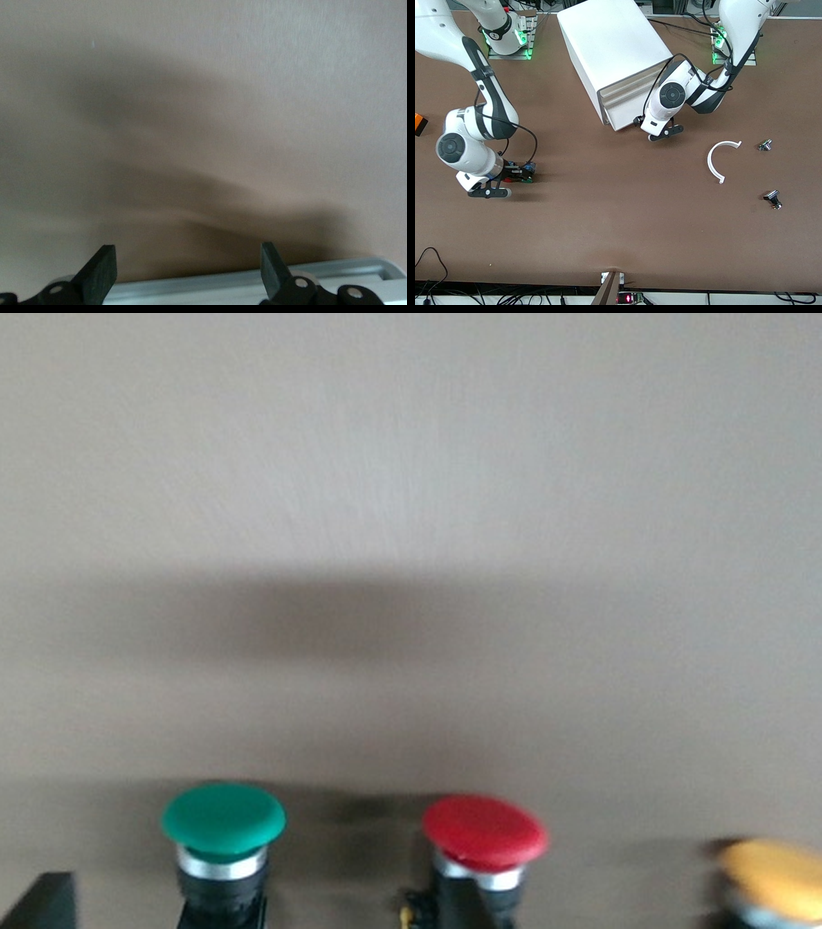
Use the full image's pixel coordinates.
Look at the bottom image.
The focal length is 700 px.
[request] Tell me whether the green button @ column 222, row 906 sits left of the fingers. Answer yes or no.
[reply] Yes
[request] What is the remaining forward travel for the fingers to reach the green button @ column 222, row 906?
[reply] 5.4 cm
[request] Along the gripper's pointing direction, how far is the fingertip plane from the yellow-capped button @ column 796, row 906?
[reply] 4.9 cm
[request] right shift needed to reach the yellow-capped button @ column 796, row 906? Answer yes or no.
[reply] Yes
